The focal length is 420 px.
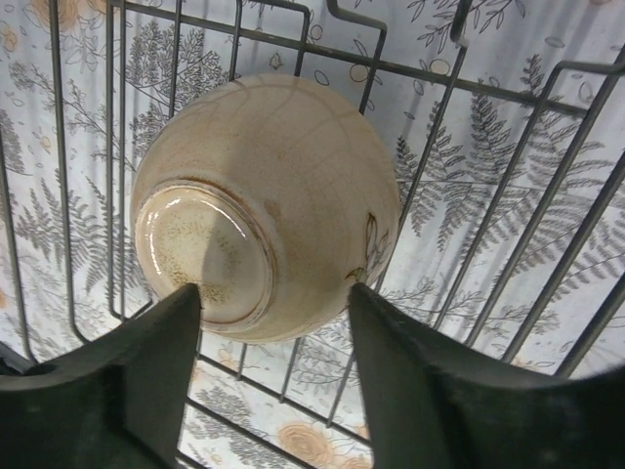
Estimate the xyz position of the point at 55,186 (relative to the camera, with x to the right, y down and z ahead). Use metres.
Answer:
(-0.185, -0.035, 0.287)

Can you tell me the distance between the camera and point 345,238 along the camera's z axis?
0.146 m

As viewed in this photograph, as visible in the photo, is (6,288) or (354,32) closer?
(354,32)

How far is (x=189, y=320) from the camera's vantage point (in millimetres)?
125

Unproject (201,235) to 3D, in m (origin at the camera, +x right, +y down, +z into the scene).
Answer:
(-0.038, 0.001, 0.144)

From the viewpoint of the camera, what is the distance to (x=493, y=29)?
16.9 cm

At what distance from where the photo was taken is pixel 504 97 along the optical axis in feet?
0.578

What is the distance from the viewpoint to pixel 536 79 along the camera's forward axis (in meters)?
0.170

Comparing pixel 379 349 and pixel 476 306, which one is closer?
pixel 379 349

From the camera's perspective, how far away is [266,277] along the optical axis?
13.9 centimetres

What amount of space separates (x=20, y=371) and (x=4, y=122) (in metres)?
0.275

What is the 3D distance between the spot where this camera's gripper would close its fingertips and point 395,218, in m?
0.059

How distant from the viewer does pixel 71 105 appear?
255 mm

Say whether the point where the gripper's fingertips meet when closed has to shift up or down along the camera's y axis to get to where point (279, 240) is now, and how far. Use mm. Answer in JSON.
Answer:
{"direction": "up", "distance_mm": 18}

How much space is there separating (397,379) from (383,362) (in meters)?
0.012

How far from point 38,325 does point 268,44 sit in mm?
331

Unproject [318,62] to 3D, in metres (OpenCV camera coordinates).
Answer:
(0.003, -0.079, 0.195)

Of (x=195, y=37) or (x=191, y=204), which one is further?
(x=195, y=37)

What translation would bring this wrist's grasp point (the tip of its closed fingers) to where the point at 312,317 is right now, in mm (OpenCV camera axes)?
(13, 10, 7)

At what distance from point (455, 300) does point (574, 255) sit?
2.14 inches

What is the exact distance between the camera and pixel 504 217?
19.3cm

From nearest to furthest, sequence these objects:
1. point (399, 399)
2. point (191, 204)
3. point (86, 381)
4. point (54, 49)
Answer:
point (86, 381)
point (399, 399)
point (191, 204)
point (54, 49)

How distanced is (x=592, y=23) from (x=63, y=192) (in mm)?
290

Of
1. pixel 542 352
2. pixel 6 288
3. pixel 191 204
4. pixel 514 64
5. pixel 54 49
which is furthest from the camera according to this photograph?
pixel 6 288

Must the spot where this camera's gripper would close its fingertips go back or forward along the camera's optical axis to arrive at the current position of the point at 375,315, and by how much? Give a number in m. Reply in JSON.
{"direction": "back", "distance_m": 0.037}

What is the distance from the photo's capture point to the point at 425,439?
0.242 feet
